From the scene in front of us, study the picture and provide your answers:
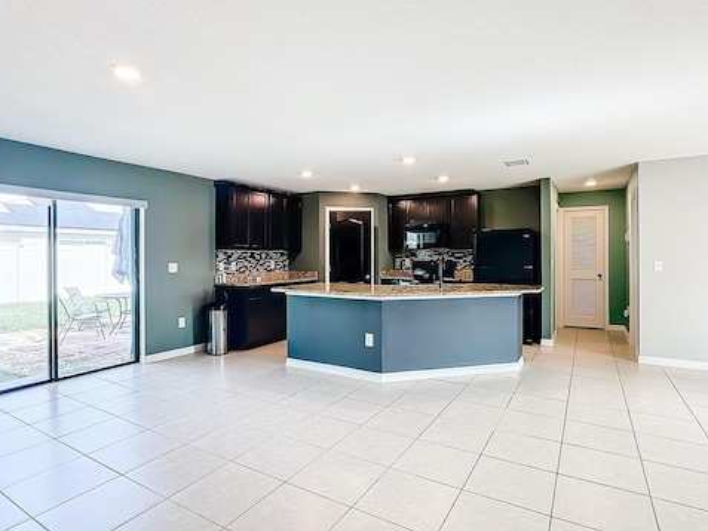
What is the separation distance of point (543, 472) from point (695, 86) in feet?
8.58

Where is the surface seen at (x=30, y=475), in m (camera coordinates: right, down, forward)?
(-1.94, 1.26, 2.48)

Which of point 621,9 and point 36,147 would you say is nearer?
point 621,9

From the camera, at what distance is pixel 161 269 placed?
525 centimetres

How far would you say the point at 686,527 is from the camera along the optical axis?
205cm

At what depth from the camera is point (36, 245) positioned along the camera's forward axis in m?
4.22

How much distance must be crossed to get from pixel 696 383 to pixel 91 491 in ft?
17.2

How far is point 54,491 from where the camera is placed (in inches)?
90.9

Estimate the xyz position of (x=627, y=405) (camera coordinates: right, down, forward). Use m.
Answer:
(2.33, 1.20, 3.65)

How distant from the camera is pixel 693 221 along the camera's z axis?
4.71m

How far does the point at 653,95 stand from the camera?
2856mm

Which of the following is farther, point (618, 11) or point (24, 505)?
point (24, 505)

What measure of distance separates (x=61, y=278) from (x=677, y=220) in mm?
6809

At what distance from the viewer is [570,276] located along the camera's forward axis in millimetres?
7539

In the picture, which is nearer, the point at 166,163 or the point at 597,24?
the point at 597,24

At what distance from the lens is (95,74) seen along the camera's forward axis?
2.45m

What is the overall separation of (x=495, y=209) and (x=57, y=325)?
6.19 metres

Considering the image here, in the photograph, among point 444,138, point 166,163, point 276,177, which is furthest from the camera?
point 276,177

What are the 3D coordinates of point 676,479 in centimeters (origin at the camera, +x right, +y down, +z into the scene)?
(185, 124, 248)

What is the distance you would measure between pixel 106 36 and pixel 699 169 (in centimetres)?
568

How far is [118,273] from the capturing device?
4975 millimetres

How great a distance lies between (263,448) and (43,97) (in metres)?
2.81

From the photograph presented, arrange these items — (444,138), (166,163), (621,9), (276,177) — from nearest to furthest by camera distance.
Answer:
(621,9) < (444,138) < (166,163) < (276,177)
